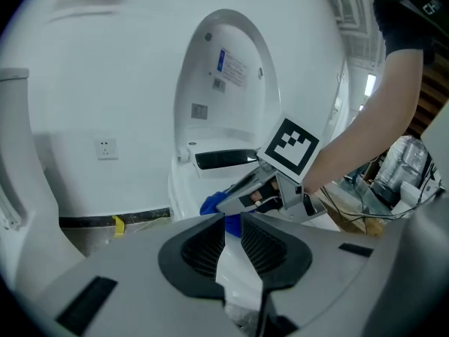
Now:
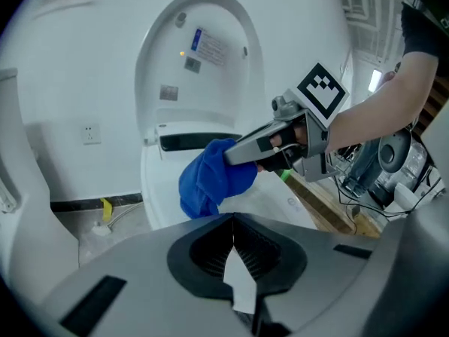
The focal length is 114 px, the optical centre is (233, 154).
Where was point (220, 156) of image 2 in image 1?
moved
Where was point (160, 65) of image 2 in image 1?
[192, 84]
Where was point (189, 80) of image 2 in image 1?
[217, 99]
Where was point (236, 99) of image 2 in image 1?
[254, 116]
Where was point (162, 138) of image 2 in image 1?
[197, 156]
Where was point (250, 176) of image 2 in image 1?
moved
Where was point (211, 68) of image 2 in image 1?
[234, 89]
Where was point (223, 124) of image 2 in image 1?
[244, 140]
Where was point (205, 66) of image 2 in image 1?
[229, 86]
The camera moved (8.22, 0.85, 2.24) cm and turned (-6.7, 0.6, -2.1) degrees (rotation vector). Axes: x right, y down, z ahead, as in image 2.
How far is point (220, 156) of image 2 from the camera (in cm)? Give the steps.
Same point in image 1: it moved, so can't triangulate
Estimated depth ~ 15.9 cm
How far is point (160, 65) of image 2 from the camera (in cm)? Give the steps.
Same point in image 1: (192, 84)
Lens distortion: too large to triangulate
Estimated depth ~ 21.8 cm
